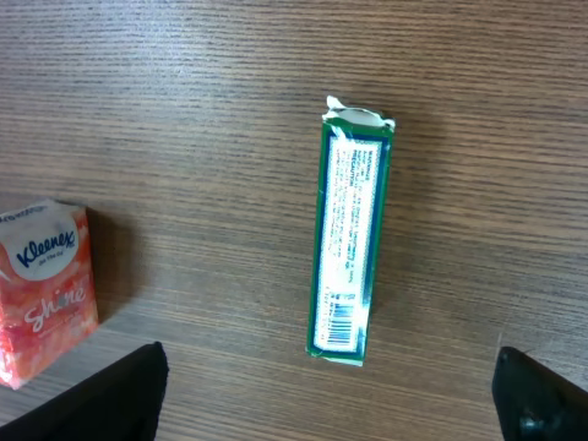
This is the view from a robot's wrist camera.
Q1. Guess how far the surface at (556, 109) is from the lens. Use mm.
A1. 138

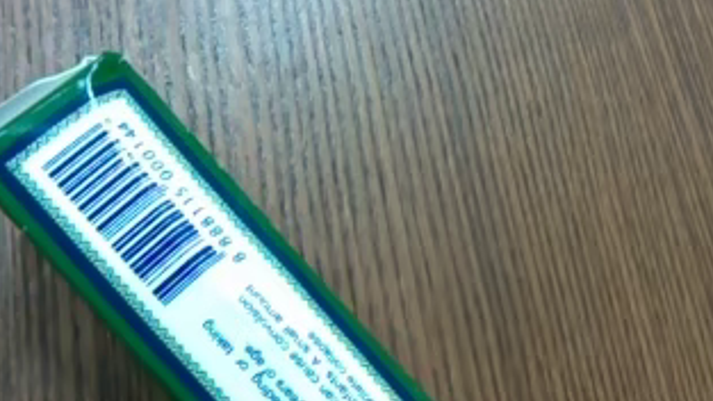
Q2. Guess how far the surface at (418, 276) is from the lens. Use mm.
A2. 139

